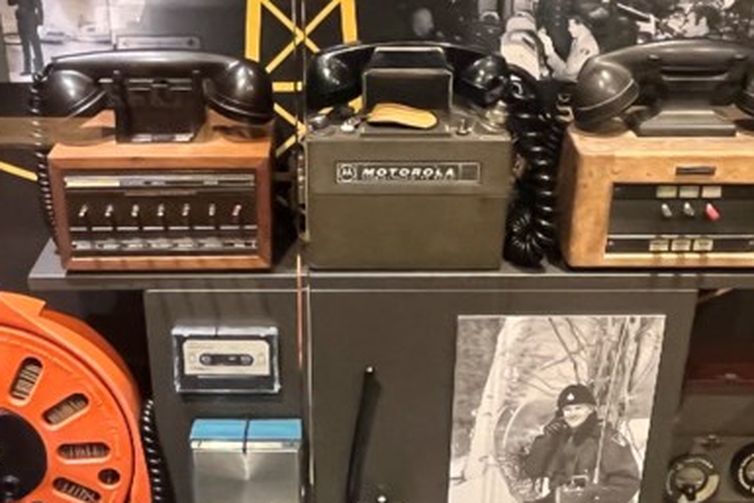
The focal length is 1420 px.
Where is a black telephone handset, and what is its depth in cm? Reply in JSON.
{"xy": [155, 92], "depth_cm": 128.2}
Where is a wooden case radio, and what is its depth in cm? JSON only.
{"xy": [684, 159], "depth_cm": 124.8}
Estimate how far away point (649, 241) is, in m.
1.284
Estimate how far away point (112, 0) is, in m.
1.375
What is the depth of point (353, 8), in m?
1.371
